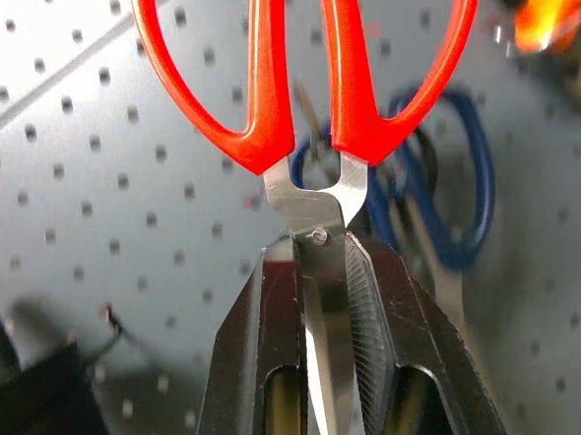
Measured from the camera, the spot at (195, 121) is 10 cm away.
In this image, the depth of the spot at (328, 301) is roughly 10 cm.
Comparing the spot at (278, 272) with the spot at (141, 231), the object at greater depth is the spot at (141, 231).
